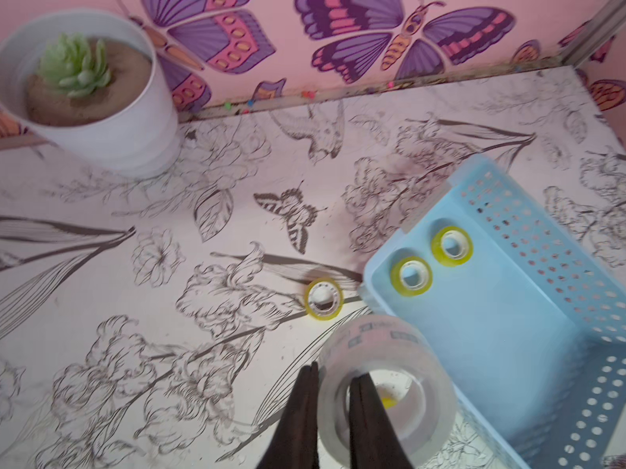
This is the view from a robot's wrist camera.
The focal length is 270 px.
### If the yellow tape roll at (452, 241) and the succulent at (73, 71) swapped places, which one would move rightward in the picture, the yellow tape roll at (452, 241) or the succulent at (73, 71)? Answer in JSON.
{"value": "the succulent"}

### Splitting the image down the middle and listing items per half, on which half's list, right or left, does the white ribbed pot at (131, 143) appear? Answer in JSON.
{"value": "left"}

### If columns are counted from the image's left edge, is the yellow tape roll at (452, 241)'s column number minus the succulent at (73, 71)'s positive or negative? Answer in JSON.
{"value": "positive"}

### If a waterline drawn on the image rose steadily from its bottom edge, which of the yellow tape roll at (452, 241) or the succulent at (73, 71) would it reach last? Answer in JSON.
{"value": "the succulent"}

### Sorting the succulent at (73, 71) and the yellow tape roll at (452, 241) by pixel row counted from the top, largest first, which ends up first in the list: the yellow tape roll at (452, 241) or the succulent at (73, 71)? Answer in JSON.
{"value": "the yellow tape roll"}

